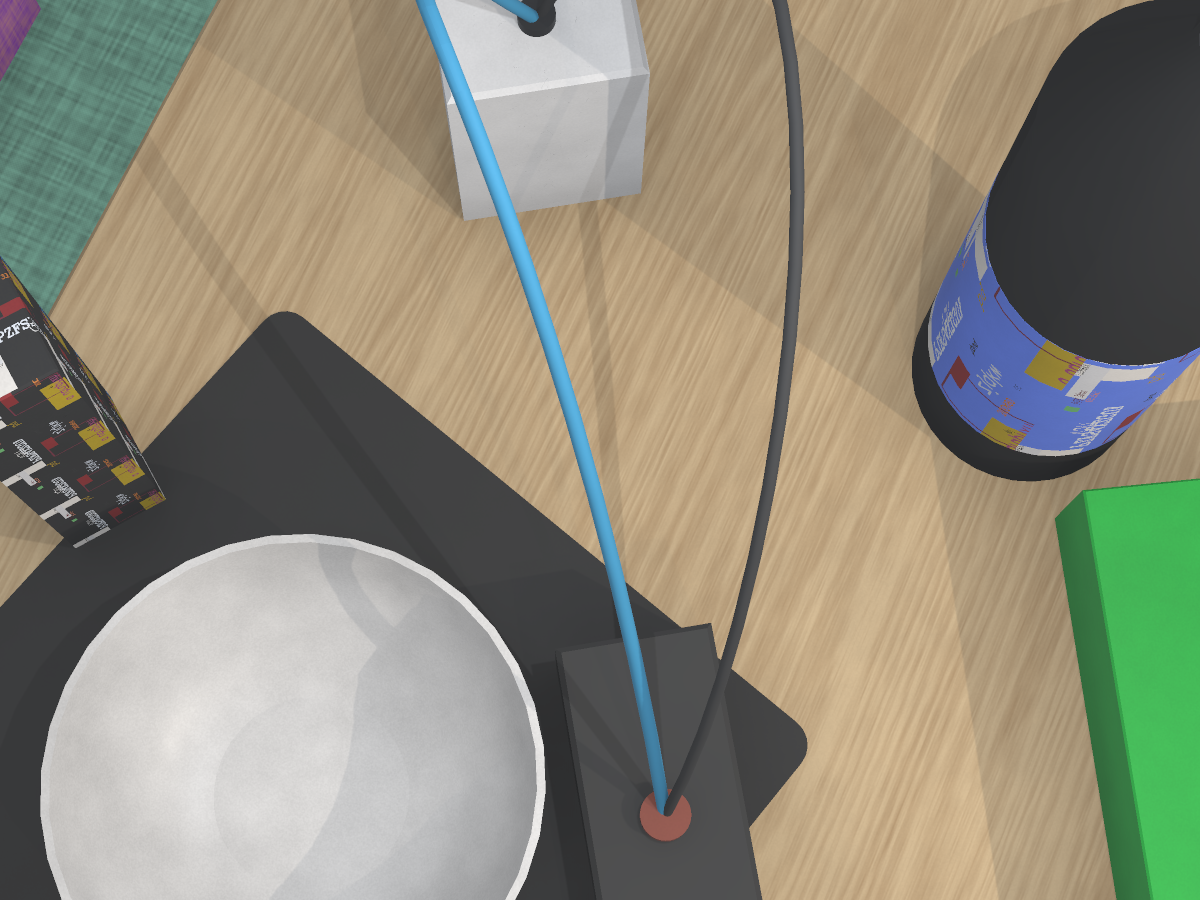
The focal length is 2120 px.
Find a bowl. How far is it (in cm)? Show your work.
Position in the image: (294, 737)
Opposite edges: (53, 717), (536, 717)
Span in pixels = 536 - 53 = 483 px
Physical span ≈ 16.8 cm
Distance = focal length · physical span / span in pixels = 2120 · 16.8 / 483 = 73.7 cm
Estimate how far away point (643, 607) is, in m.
0.80
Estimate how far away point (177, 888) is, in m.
0.76
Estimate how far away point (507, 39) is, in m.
0.73
